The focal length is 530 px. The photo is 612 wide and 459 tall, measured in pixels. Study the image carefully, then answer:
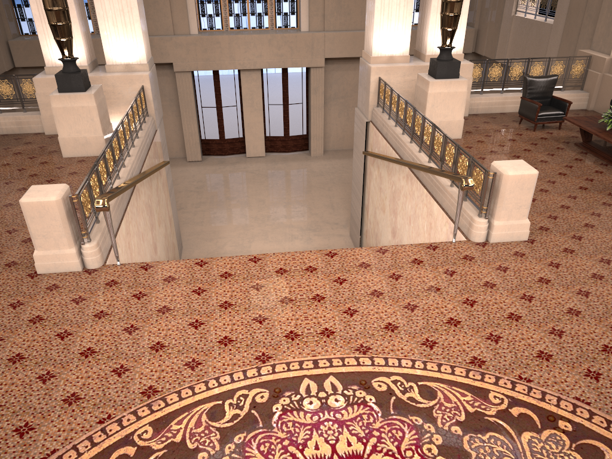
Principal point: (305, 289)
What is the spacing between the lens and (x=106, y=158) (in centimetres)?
635

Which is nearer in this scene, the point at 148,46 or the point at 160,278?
the point at 160,278

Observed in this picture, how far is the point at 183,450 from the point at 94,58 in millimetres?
8735

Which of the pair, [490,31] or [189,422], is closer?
[189,422]

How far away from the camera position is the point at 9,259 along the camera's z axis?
5.69 m

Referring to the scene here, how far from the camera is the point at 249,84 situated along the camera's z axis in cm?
1595

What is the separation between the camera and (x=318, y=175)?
1584cm

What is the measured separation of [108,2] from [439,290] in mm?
7548

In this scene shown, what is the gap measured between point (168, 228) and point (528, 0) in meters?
10.9

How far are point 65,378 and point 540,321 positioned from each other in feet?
13.2

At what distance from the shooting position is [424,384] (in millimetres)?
4031

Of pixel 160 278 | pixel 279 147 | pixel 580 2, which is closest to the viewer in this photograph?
pixel 160 278

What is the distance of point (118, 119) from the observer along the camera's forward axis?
31.1 feet

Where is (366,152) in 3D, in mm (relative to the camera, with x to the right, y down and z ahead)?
(1103, -2507, 9577)

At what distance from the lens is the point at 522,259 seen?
560cm

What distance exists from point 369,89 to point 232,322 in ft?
22.2

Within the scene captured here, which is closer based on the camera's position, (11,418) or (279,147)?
(11,418)

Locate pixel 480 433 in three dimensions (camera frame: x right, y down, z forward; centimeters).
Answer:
(120, 99, 362)

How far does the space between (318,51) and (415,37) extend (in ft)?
9.57

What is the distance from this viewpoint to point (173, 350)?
4.38 metres

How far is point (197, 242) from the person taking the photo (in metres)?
12.3

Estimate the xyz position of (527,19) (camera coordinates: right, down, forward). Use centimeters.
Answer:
(565, -691, 1345)

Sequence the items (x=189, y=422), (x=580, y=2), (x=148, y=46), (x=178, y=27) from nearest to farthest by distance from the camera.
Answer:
1. (x=189, y=422)
2. (x=148, y=46)
3. (x=580, y=2)
4. (x=178, y=27)
